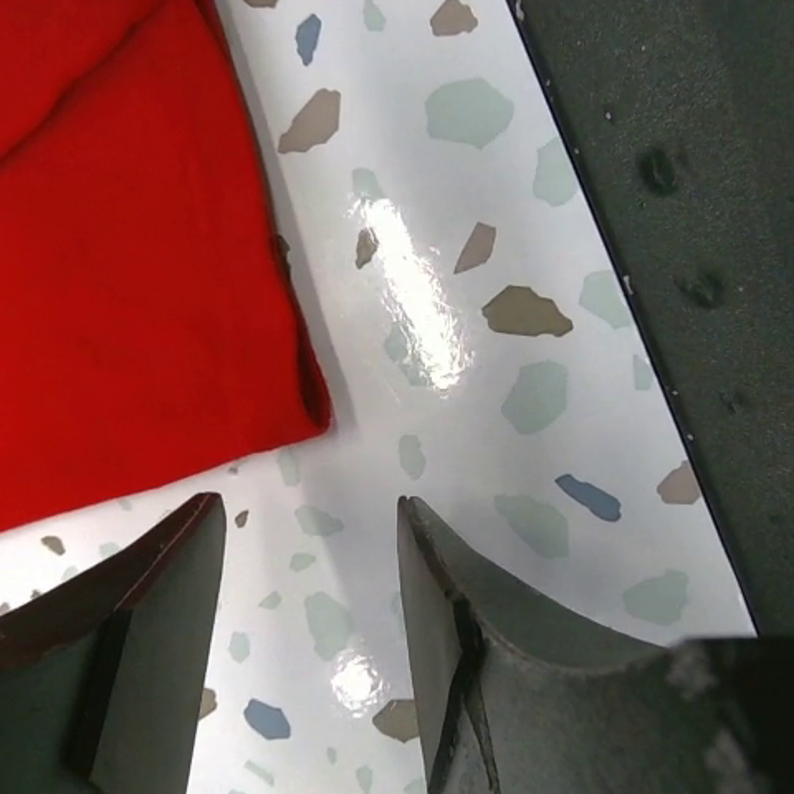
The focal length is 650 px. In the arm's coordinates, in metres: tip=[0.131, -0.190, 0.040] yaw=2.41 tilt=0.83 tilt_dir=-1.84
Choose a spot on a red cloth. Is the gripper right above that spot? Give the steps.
Red cloth: at (53, 326)
Spot straight below the gripper: (358, 481)
Error right in the image ≈ -0.103 m
Error up in the image ≈ 0.040 m
Image right, in the arm's axes = (cos(yaw), sin(yaw)) = (cos(2.41), sin(2.41)) = (-0.744, 0.668)
Image up, in the arm's axes = (-sin(yaw), cos(yaw)) = (-0.668, -0.744)
Move = error right · image right + error up · image up = -0.103 · (-0.744, 0.668) + 0.040 · (-0.668, -0.744) = (0.050, -0.099) m
Goal = tip + move = (0.131, -0.190) + (0.050, -0.099) = (0.181, -0.289) m
Length of the move = √(0.050² + (-0.099)²) = 0.111 m
Lined up (within 0.02 m)? 0.111 ≥ 0.02, so no
